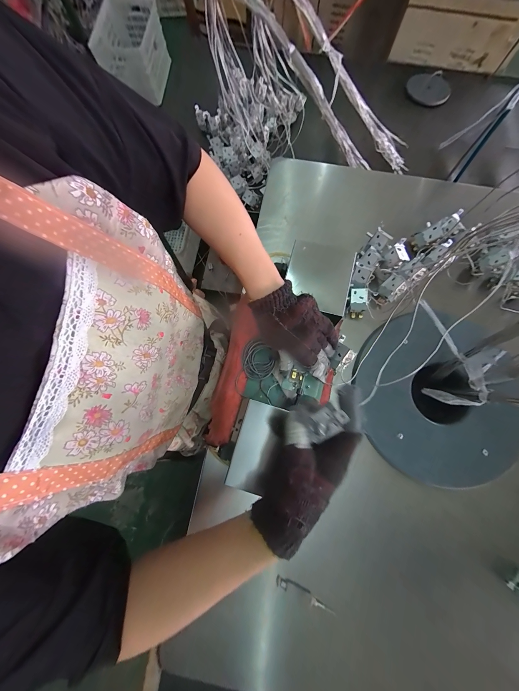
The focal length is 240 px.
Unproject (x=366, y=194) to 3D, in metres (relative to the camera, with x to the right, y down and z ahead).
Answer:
(0.270, -0.379, 0.593)

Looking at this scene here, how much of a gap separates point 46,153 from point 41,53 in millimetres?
69

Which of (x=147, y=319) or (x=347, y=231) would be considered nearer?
(x=147, y=319)

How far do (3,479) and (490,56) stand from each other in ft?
5.42

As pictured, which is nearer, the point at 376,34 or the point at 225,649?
the point at 225,649

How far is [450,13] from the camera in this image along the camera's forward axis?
2.527 ft

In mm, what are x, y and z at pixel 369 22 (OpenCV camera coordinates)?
(405, -1196, 872)

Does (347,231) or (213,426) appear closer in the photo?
(213,426)

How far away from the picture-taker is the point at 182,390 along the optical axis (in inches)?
11.89

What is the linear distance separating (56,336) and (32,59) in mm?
189

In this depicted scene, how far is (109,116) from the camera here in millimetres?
209

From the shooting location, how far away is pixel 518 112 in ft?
2.70

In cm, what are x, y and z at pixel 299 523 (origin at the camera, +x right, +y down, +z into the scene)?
(3.9, 17.2, 22.8)

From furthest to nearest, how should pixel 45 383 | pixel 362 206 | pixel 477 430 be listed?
pixel 362 206 → pixel 477 430 → pixel 45 383

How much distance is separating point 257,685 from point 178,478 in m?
1.05

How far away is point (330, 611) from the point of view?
367 mm

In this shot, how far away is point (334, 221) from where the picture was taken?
0.64m

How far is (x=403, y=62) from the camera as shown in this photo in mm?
902

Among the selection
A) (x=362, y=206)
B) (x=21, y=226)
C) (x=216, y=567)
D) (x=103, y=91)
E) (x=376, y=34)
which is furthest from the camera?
(x=376, y=34)

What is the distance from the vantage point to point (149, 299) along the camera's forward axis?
0.735ft

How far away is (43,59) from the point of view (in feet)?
0.54

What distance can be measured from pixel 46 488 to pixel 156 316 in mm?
160

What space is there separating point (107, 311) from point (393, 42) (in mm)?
1425
